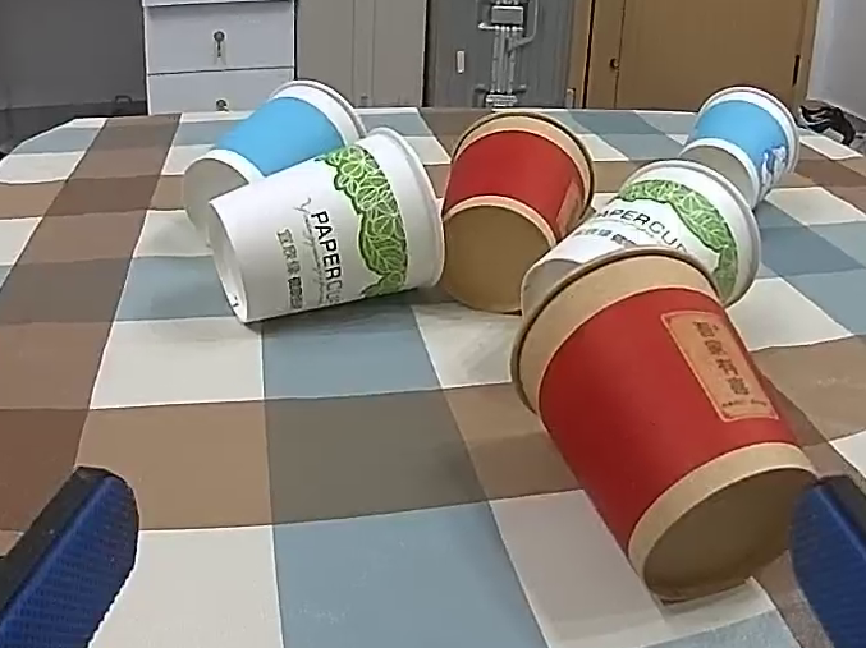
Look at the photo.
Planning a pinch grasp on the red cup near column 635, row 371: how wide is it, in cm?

6.0 cm

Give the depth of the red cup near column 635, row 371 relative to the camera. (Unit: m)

0.210 m

